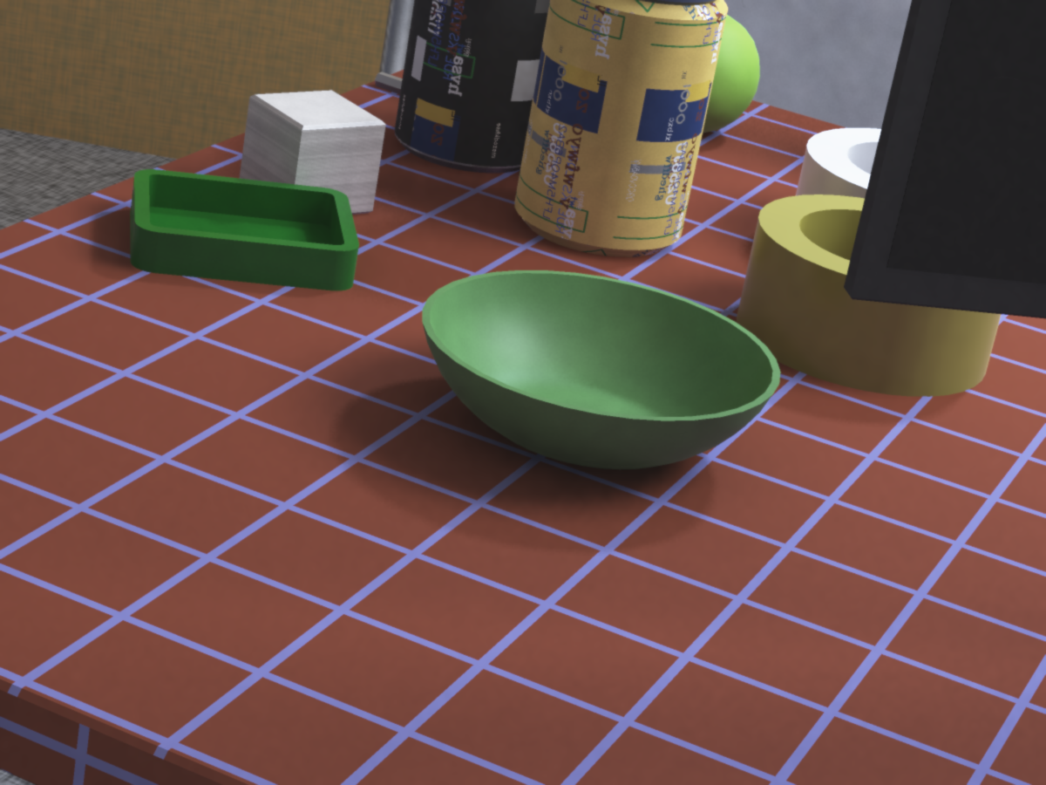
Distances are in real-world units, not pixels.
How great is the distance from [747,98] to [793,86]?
0.343 m

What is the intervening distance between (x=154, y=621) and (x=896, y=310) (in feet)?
1.265

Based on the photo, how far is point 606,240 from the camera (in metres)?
1.108

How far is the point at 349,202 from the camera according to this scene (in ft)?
3.625

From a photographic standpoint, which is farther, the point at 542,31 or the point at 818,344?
the point at 542,31

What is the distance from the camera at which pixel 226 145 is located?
117.0 cm

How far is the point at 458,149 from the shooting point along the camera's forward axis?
1.186 meters

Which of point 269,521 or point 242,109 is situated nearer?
point 269,521

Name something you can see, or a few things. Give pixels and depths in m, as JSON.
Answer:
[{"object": "bowl", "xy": [596, 366], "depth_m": 0.970}, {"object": "cube", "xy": [314, 144], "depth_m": 1.079}]

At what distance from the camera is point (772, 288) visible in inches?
40.59

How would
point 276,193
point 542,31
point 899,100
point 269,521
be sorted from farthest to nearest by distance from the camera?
1. point 542,31
2. point 276,193
3. point 269,521
4. point 899,100

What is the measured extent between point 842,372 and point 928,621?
0.202 m

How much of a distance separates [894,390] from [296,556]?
32.2 cm

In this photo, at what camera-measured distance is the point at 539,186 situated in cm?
111.4

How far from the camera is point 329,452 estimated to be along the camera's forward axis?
2.885 ft

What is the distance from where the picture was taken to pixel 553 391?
954 mm

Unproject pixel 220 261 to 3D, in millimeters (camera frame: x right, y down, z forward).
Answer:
(-126, -55, 1009)

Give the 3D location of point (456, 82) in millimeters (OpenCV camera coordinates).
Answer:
(-32, -150, 1174)
